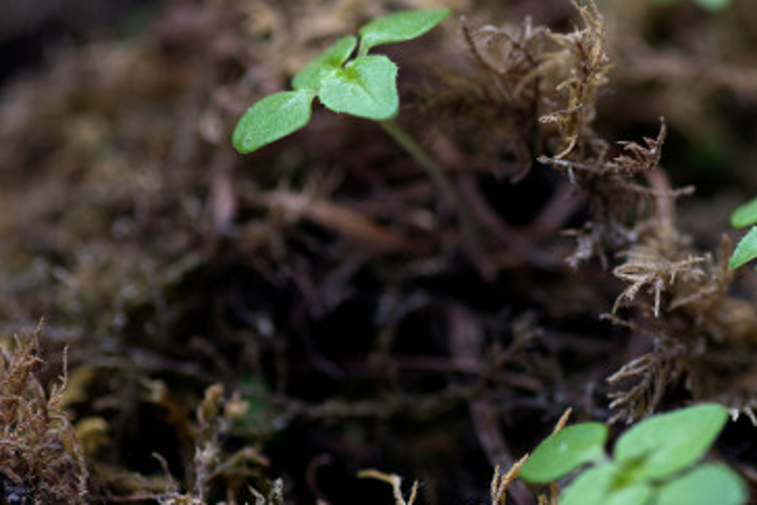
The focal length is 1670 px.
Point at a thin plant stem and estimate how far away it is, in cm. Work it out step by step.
Location: (435, 179)
Endpoints: (392, 121), (481, 250)
Size in the image = √((481 - 392)² + (250 - 121)²) = 157 px
Physical size ≈ 1.3 cm
Depth = focal length · physical size / size in the image = 1670 · 1.3 / 157 = 13.8 cm
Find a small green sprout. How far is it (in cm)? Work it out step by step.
Location: (637, 481)
Endpoints: (523, 479), (735, 470)
Size in the image = √((735 - 523)² + (479 - 470)²) = 212 px
Physical size ≈ 1.5 cm
Depth = focal length · physical size / size in the image = 1670 · 1.5 / 212 = 11.8 cm
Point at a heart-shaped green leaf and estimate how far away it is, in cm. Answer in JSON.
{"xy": [670, 441], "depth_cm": 11.9}
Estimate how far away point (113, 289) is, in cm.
14.9
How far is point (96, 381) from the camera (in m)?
0.145
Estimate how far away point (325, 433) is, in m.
0.144
